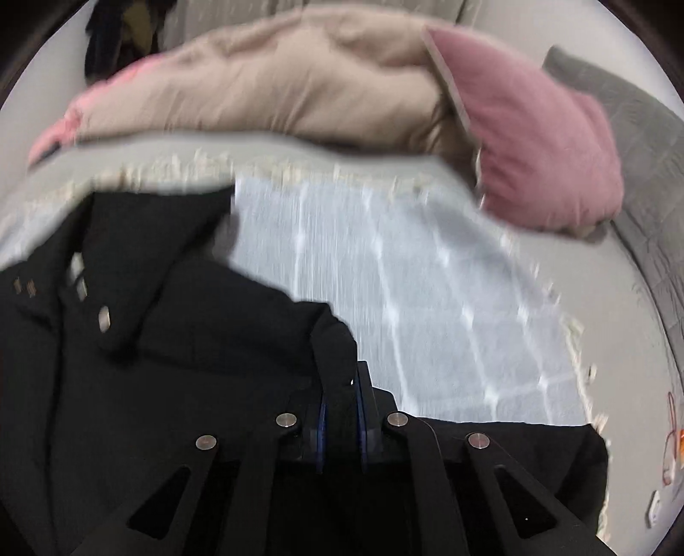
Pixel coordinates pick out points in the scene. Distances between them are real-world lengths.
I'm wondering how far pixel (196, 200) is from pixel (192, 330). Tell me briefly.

Roughly 103 mm.

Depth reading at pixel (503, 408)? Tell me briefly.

Its depth is about 162 mm.

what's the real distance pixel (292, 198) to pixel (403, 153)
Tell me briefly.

Roughly 238 mm.

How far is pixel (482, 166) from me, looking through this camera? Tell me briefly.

Looks like 300 mm.

